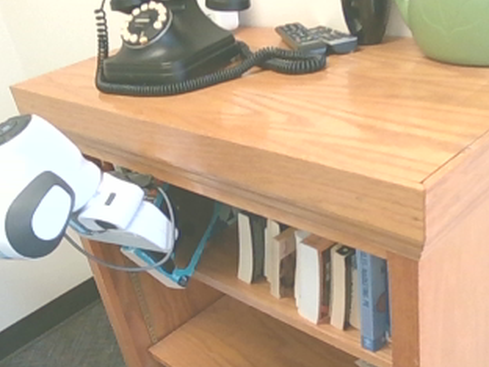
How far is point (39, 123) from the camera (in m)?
0.75
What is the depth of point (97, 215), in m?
0.82
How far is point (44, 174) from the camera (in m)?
0.75
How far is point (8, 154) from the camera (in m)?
0.73
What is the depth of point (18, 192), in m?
0.73
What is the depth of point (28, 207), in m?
0.72
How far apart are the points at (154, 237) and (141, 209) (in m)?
0.04
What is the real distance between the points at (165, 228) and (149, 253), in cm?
9.5
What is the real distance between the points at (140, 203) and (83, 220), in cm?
7.9
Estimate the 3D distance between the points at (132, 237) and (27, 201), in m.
0.18
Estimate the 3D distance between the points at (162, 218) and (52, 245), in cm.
15.8
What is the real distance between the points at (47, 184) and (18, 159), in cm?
4.4
